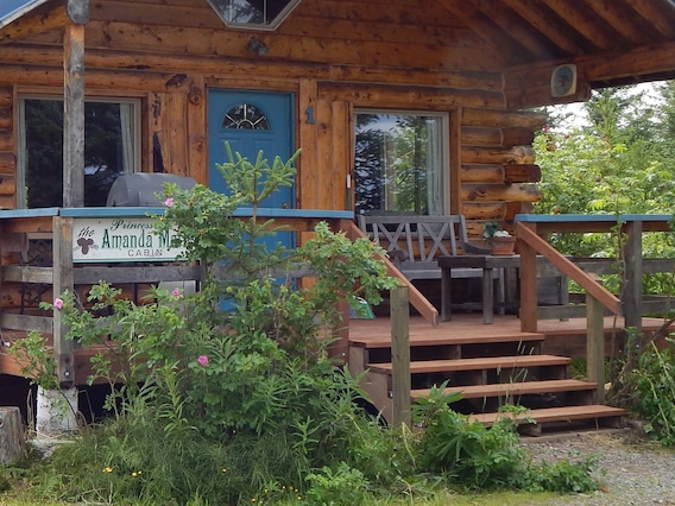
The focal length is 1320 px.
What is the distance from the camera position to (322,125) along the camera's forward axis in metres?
12.4

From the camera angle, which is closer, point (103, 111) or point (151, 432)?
point (151, 432)

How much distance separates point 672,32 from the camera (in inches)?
456

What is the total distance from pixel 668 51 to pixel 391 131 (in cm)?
277

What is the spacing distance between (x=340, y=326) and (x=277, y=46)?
4.19 meters

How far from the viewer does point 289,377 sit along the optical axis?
7.88m

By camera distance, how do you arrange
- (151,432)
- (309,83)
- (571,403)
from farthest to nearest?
(309,83) > (571,403) > (151,432)

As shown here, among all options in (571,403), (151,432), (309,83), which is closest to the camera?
(151,432)

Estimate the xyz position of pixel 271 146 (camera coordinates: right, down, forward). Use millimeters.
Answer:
(-612, -989, 12209)

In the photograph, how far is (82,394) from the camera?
33.3ft

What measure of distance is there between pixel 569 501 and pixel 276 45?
5.64 metres

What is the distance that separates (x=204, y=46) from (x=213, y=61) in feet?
0.49

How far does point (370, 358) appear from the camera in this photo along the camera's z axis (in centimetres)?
987

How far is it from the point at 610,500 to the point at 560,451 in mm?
1110

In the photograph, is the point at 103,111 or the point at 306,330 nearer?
the point at 306,330

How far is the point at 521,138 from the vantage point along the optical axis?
1365cm

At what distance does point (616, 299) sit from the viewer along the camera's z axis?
10272 millimetres

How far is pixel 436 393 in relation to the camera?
8370 mm

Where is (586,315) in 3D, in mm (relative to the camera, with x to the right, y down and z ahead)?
(1993, 493, 10917)

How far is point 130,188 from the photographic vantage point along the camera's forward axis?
9.77 metres

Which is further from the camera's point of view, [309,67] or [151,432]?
[309,67]

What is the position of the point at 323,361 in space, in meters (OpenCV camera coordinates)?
(-0.09, 0.66, 8.08)

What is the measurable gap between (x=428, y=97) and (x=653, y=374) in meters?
4.05
